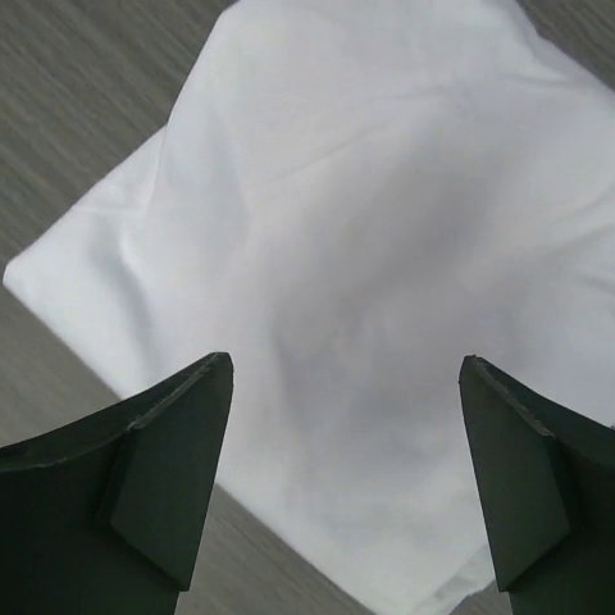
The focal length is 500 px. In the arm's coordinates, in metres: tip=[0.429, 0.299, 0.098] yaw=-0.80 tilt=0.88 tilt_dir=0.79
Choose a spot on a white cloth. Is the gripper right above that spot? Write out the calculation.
White cloth: pixel (383, 191)
Spot straight below the gripper: (347, 353)
Offset right in the picture ≈ 0.013 m
Offset up in the picture ≈ 0.062 m
Picture right, in the arm's axes = (cos(yaw), sin(yaw)) = (cos(-0.80), sin(-0.80)) = (0.697, -0.717)
Picture up, in the arm's axes = (-sin(yaw), cos(yaw)) = (0.717, 0.697)
Move = offset right × picture right + offset up × picture up = 0.013 × (0.697, -0.717) + 0.062 × (0.717, 0.697) = (0.054, 0.034) m
Target = tip + move = (0.429, 0.299) + (0.054, 0.034) = (0.483, 0.333) m
Length of the move = √(0.054² + 0.034²) = 0.064 m
Lined up (within 0.02 m)? 0.064 ≥ 0.02, so no
